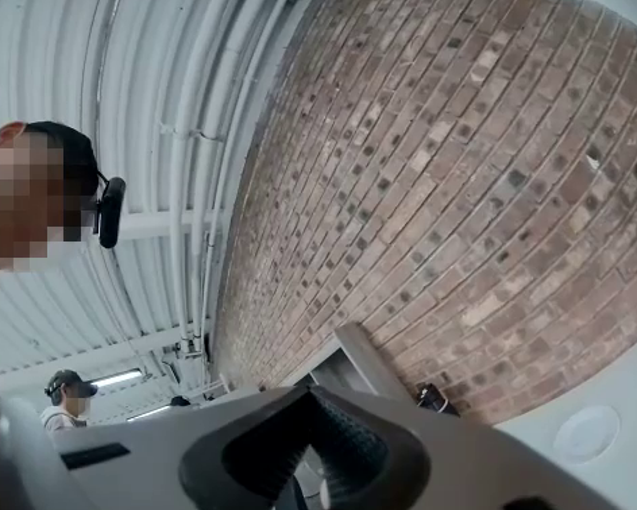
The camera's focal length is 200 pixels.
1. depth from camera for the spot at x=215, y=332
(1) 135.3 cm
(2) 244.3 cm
(2)
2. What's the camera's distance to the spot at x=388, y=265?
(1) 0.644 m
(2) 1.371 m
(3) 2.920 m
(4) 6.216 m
(1)
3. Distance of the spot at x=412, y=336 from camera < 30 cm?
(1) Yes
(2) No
(2)
